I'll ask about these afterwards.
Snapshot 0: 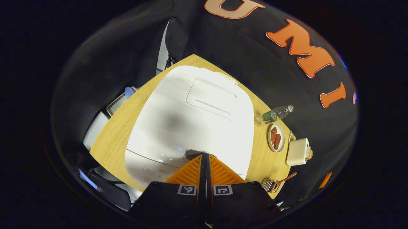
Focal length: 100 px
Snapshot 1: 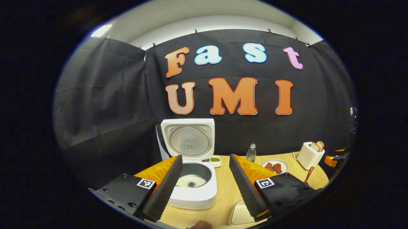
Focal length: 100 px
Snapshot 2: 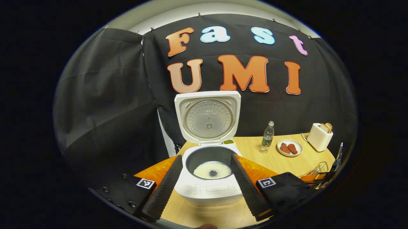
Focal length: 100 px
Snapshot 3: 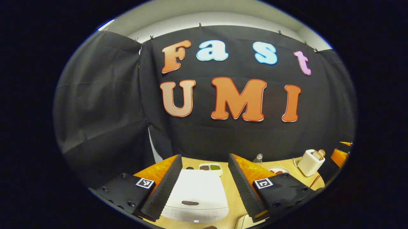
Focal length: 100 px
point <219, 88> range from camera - 0.649m
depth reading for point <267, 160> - 0.635m
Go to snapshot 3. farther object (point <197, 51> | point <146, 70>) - Point <146, 70>
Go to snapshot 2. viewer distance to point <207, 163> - 0.436m
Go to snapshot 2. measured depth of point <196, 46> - 0.646m
